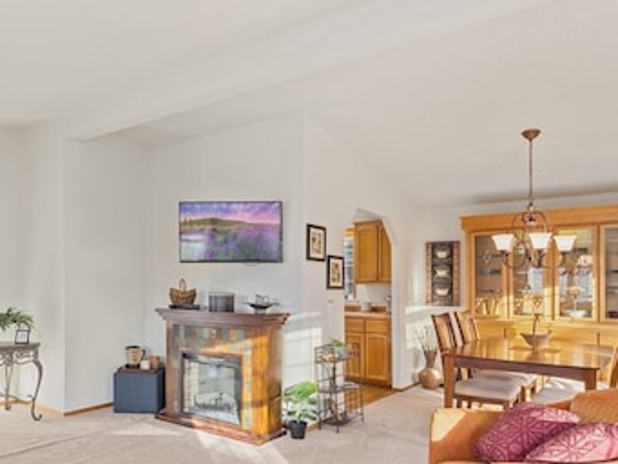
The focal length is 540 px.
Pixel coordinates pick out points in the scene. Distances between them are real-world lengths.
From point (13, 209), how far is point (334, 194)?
10.4 feet

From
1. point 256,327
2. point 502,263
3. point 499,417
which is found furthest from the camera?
point 502,263

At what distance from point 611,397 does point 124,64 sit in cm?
333

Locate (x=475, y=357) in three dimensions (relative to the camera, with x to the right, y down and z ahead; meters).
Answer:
(1.22, 0.95, 4.13)

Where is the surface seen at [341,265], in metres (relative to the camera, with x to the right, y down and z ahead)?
(0.29, 0.33, 5.19)

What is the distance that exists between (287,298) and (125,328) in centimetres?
183

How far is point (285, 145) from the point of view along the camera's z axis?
4.73 m

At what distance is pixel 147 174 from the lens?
551 centimetres

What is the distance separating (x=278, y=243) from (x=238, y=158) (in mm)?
948

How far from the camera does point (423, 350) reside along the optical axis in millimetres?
6617

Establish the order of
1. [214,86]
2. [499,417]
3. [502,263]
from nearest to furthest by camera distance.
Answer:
[499,417] < [214,86] < [502,263]

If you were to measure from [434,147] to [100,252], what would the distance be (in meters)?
3.34

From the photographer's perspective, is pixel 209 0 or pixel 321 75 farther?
pixel 321 75

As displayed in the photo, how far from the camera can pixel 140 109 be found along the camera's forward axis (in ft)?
13.3

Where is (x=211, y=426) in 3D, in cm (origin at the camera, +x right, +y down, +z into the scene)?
(-83, 164, 432)

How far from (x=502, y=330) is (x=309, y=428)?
110 inches

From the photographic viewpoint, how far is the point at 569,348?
486 cm

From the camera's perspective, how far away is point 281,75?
3.33 metres

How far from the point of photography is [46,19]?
2.84 m

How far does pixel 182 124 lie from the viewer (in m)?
4.82

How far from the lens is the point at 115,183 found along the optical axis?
5.20 metres

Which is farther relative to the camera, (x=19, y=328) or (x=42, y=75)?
(x=19, y=328)

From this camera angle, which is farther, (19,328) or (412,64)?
(19,328)
